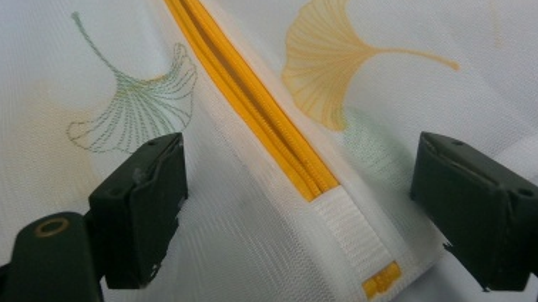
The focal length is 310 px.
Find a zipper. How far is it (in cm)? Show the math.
Location: (232, 74)
Endpoints: (221, 90), (249, 68)
Span in the image = sqrt((249 - 221)^2 + (90 - 68)^2) = 36 px
Actual span ≈ 1.5 cm
Depth = focal length * actual span / span in the image = 310 * 1.5 / 36 = 12.9 cm
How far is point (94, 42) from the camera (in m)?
0.13
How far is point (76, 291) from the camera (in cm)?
4.4
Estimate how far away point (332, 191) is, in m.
0.09
